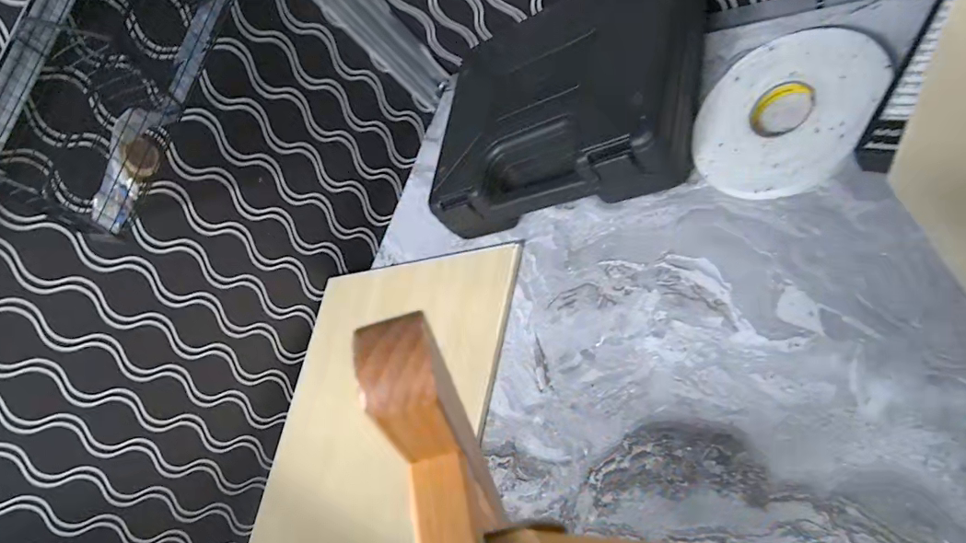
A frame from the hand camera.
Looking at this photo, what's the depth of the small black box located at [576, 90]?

Somewhere near 50.6 centimetres.

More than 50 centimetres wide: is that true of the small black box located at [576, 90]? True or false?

False.

